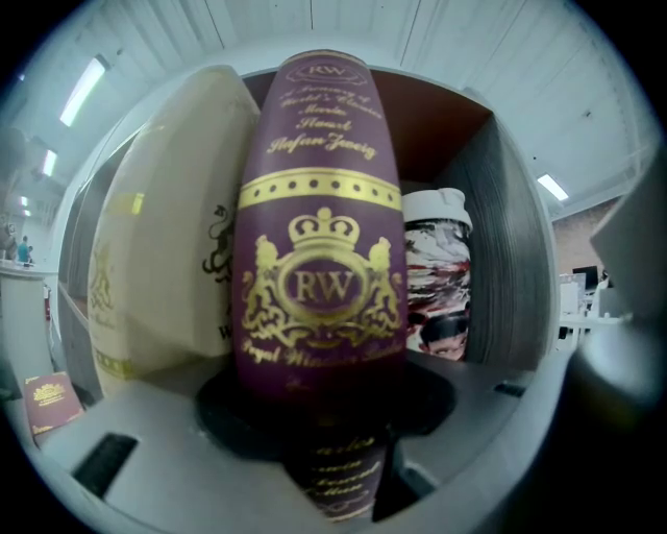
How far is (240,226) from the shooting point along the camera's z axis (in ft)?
0.237

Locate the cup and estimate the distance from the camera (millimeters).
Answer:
(438, 276), 94 millimeters

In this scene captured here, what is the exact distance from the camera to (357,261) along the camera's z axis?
2.63 inches

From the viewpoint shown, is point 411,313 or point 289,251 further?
point 411,313

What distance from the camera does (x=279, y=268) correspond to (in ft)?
0.208

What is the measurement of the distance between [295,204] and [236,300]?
55mm

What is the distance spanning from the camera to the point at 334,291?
0.063 meters

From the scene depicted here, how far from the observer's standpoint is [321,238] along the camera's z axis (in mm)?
63

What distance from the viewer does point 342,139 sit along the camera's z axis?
2.62 inches

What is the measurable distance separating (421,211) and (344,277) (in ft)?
0.268

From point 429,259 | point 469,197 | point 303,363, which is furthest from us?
point 469,197

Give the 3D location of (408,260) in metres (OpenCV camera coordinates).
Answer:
(0.054, -0.005, 0.106)

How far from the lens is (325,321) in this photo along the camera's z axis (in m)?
0.062

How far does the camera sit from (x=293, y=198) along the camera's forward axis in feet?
0.206

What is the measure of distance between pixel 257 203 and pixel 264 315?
51 mm

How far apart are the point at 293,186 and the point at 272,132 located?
0.041 metres

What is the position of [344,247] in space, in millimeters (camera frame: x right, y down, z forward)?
(5, -8, 65)

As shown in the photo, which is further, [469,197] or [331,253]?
[469,197]
